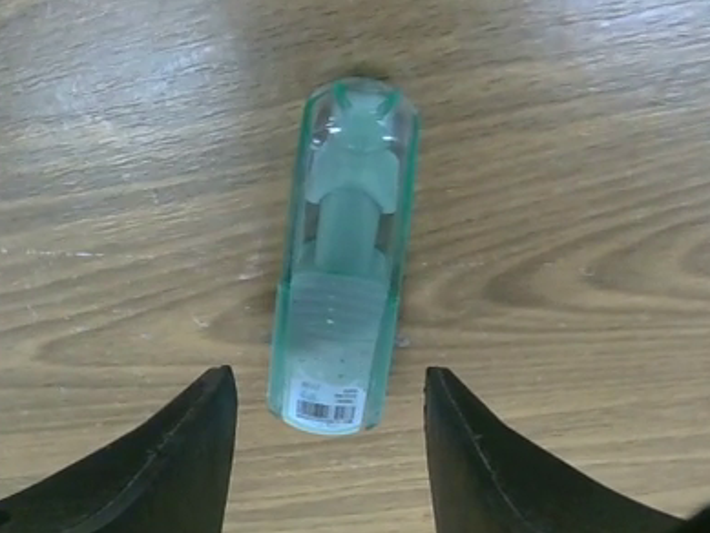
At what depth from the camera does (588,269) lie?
15.1cm

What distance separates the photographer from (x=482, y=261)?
0.151m

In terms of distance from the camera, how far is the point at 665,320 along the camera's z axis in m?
0.159

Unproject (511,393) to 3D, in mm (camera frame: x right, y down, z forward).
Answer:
(39, 31, 176)

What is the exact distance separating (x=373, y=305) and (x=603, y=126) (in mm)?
55

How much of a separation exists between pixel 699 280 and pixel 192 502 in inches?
4.42

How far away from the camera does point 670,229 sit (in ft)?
0.472

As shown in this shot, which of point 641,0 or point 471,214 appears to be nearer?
point 641,0

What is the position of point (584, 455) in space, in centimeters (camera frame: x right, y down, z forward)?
(6.1, 5.0, 18.9)

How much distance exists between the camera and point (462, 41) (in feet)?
0.405

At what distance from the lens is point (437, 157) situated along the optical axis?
0.137 m

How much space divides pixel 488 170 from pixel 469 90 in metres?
0.017

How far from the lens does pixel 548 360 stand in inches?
6.62

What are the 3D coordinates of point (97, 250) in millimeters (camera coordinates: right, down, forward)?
(-56, -3, 156)

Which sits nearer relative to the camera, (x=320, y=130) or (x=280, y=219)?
(x=320, y=130)

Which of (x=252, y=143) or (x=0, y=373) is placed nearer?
(x=252, y=143)

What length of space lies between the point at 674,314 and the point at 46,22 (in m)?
0.139

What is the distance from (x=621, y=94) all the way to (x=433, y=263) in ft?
0.163

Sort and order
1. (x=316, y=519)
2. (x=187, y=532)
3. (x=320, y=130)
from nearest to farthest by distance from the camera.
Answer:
(x=187, y=532)
(x=320, y=130)
(x=316, y=519)

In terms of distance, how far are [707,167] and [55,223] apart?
0.131 metres

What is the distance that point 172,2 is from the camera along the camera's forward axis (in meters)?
0.122

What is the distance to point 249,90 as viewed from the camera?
0.131 m

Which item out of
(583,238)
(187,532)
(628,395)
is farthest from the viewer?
(628,395)
